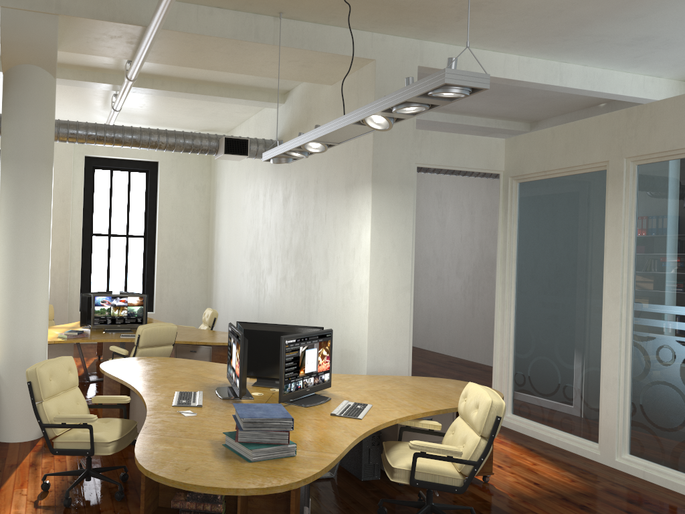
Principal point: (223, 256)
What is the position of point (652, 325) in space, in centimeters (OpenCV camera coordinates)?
(390, 62, 540)

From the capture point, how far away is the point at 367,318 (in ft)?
21.7

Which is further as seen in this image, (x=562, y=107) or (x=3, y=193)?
(x=562, y=107)

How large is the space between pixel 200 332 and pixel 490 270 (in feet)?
19.7

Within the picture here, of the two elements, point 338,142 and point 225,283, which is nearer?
point 338,142

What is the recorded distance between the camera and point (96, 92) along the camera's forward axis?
30.8 feet

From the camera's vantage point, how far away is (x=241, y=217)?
11.0 m

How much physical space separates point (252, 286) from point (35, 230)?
16.7 feet

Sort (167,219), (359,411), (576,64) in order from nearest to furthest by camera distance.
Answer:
(359,411), (576,64), (167,219)

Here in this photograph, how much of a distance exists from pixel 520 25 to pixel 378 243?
8.94 ft

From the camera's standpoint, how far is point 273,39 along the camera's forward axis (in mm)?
6262

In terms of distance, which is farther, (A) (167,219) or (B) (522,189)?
(A) (167,219)

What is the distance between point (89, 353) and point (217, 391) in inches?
264

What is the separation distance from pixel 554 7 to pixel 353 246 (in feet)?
10.2

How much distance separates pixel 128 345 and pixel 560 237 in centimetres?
662

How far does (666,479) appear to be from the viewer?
5154 mm

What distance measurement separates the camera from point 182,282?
42.9ft

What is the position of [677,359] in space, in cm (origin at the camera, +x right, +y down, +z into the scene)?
(396, 89, 517)

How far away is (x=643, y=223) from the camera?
5507mm

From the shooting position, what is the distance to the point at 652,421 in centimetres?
537

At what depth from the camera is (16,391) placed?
5816 mm

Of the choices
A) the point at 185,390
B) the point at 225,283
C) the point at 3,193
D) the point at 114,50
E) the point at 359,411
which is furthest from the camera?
the point at 225,283

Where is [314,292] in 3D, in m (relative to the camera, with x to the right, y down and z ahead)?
(1.21, 0.48, 7.92)
